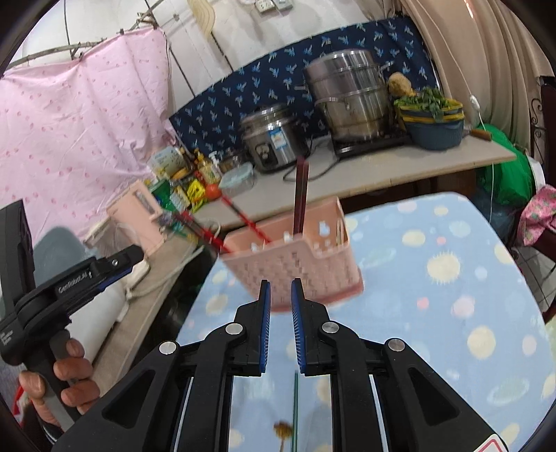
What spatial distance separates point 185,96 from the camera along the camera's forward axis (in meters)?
1.03

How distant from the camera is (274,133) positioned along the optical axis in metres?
0.76

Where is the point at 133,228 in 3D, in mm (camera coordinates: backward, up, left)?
(-620, 18, 502)

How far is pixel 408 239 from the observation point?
355 mm

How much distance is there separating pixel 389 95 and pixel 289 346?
2.655 ft

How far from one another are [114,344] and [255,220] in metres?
0.54

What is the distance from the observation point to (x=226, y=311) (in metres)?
0.42

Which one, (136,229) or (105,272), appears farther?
(136,229)

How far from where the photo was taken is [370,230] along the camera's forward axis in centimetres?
42.2

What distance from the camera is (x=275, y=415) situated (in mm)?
213

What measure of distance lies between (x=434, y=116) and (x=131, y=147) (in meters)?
1.24

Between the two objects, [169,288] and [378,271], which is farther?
[169,288]

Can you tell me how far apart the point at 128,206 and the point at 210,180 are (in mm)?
486

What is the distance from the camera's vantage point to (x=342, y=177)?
603mm

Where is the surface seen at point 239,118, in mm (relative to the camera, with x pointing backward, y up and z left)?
(-1010, 611, 211)

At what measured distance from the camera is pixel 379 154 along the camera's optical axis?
630 millimetres

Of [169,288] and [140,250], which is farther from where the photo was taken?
[169,288]

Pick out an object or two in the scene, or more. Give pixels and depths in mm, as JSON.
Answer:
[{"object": "basket", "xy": [295, 267], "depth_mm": 292}]
